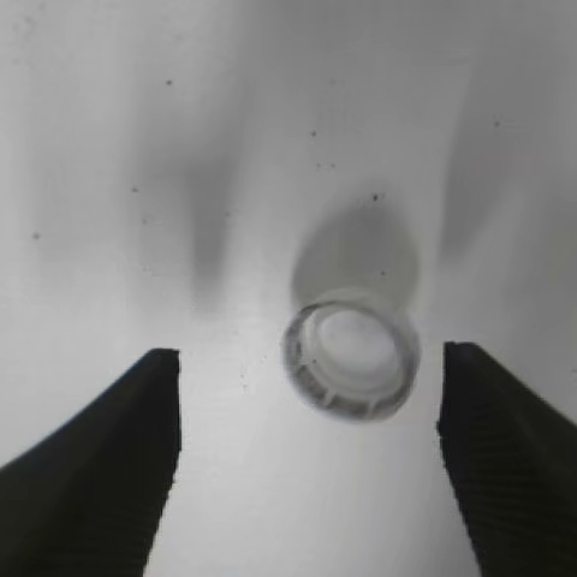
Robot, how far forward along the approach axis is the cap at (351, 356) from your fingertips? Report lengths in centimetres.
2.1 centimetres.
